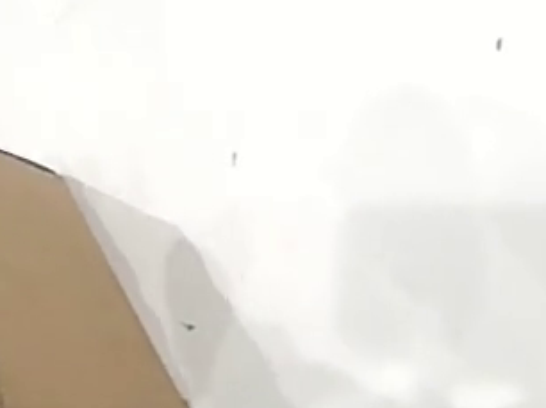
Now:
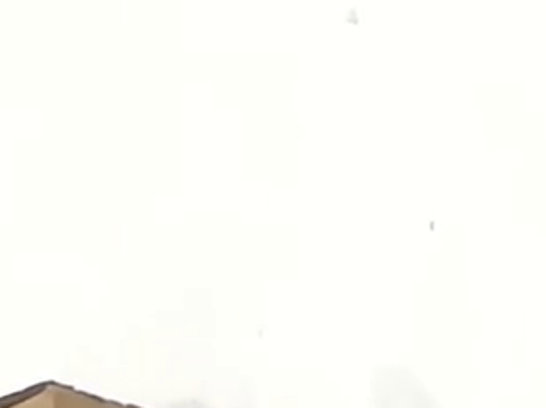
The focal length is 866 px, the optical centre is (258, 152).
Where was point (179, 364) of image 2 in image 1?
[111, 179]
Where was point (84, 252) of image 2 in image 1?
out of view
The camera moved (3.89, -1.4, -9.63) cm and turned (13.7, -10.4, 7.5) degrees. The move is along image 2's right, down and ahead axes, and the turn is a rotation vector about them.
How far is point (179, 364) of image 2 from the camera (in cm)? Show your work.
Match in image 1: (111, 179)
Lens distortion: small
Without the rotation = (111, 179) rotated by (-13.7, 10.4, -7.5) degrees = (286, 399)
Parallax in x = 286 − 179 = 107 px
Pixels from centre = 286 − 258 = 28 px
Depth = (focal length × move right − pixels from centre × move ahead) ÷ parallax = (866 × 3.89 − 28 × (-9.63)) ÷ 107 = (3368.74 − (-269.64)) ÷ 107 = 3638.38 ÷ 107 = 34.0 cm
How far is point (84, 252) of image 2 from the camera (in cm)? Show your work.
Match in image 1: out of view, so can't triangulate
Depth by eye ≈ 39.1 cm
